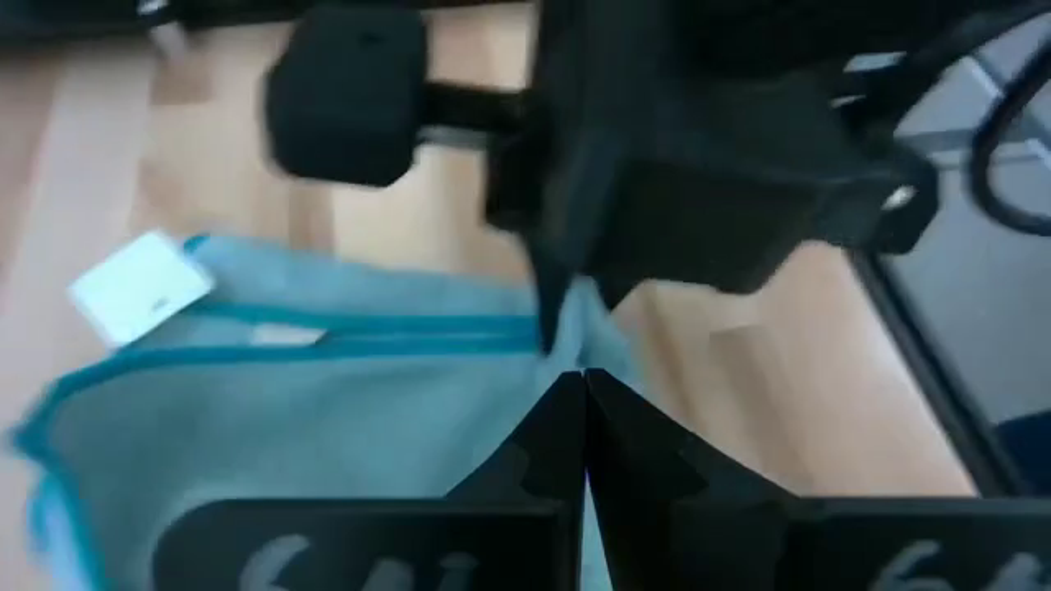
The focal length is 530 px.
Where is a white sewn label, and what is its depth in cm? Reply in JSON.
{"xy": [148, 281], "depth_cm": 21.4}
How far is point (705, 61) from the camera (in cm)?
9.9
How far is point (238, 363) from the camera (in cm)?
20.7
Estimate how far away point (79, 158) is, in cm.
25.0
